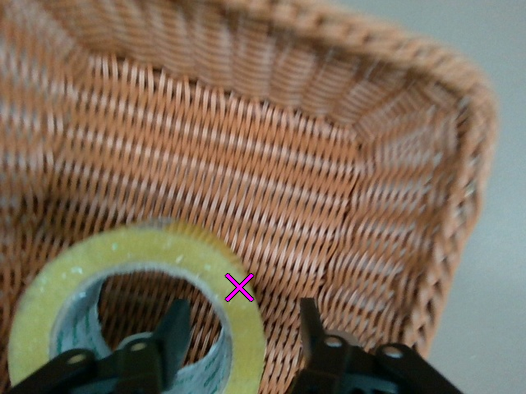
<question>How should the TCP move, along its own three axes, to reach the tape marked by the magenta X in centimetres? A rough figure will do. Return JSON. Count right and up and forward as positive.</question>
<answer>{"right_cm": 0, "up_cm": 2, "forward_cm": -2}</answer>
